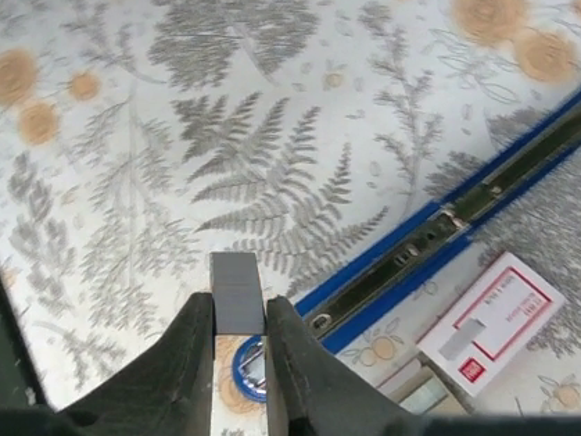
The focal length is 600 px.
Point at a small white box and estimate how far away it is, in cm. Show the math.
Position in the image: (509, 303)
Edge pixels: (444, 373), (537, 274)
Span in the image = sqrt((537 - 444)^2 + (373 - 274)^2) = 136 px
Real span: about 6.9 cm
Depth = focal length * real span / span in the image = 600 * 6.9 / 136 = 30.4 cm
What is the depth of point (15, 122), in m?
0.40
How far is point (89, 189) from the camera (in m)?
0.38
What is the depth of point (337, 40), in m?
0.35
